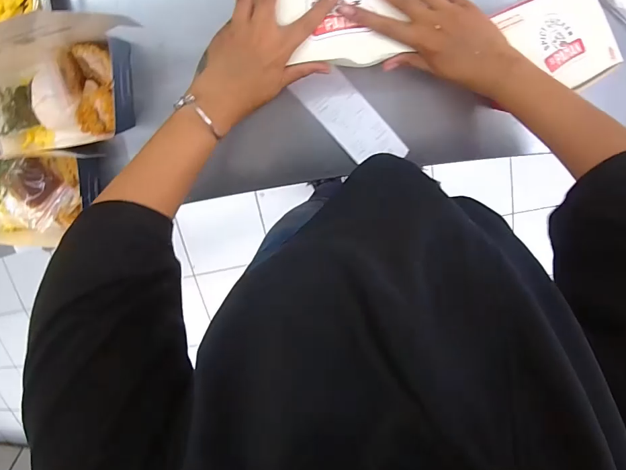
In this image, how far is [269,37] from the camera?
13.77 inches

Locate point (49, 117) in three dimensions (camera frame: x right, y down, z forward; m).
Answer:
(-0.325, -0.146, 0.417)

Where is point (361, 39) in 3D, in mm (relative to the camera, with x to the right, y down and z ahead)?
(45, -194, 373)

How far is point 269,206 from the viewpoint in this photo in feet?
4.334

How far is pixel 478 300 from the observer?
0.663ft

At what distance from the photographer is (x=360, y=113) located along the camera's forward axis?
45.5 centimetres

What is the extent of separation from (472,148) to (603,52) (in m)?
0.216

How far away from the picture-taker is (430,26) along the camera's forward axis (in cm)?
34.7

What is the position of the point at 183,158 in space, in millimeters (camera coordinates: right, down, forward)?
(-111, -65, 338)

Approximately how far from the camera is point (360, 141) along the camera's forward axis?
46.4cm

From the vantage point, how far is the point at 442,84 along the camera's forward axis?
454 mm

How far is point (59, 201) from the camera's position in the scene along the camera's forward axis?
44.7cm

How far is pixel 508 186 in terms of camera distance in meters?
1.386
